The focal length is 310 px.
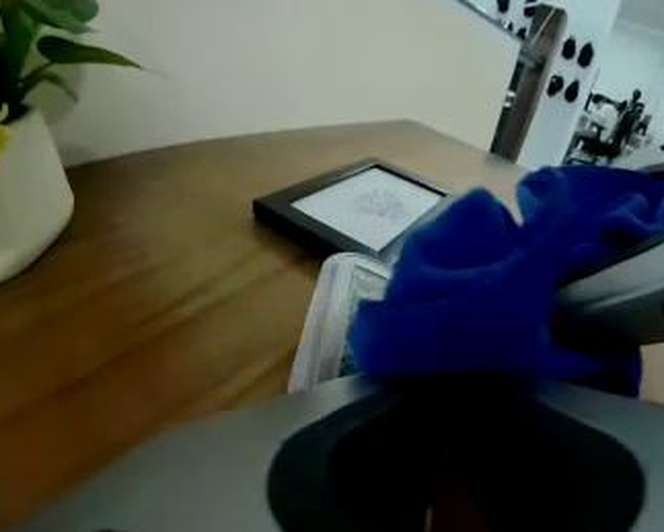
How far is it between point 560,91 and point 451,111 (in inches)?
111.06

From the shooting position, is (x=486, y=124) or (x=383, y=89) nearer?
(x=383, y=89)

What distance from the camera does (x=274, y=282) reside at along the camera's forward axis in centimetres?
19.2

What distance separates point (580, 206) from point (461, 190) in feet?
0.757

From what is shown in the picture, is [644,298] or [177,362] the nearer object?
[644,298]

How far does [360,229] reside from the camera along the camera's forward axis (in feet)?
0.735

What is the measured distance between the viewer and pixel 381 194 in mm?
270

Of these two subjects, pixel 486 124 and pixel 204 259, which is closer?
pixel 204 259

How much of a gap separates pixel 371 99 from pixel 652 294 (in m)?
0.501

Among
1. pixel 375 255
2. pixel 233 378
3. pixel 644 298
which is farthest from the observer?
pixel 375 255

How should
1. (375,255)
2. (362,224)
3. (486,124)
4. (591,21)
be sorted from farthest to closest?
(591,21)
(486,124)
(362,224)
(375,255)

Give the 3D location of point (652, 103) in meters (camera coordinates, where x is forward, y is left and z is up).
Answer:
(1.854, -3.404, 1.721)

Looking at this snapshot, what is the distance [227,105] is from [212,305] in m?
0.261

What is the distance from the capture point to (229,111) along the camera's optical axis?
1.122ft

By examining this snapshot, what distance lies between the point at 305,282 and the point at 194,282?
0.064 m

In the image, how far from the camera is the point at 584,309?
8.1cm

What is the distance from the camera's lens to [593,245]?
8.8 centimetres

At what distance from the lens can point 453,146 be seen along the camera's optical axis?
0.454 metres

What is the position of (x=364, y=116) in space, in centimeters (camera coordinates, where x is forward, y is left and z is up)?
(47.9, -4.4, 24.8)

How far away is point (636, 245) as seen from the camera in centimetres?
7.4

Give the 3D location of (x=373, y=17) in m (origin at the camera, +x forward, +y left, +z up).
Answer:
(0.372, -0.037, 0.366)

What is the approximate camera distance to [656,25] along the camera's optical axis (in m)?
1.378

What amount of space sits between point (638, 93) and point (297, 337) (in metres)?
4.150
